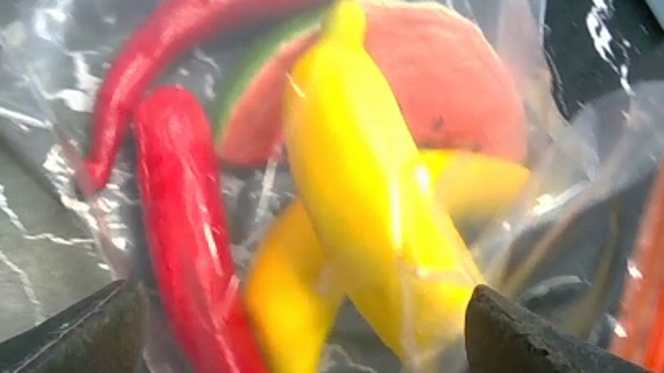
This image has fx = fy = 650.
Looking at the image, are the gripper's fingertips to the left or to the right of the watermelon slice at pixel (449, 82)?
left
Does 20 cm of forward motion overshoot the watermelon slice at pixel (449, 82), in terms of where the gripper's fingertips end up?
yes
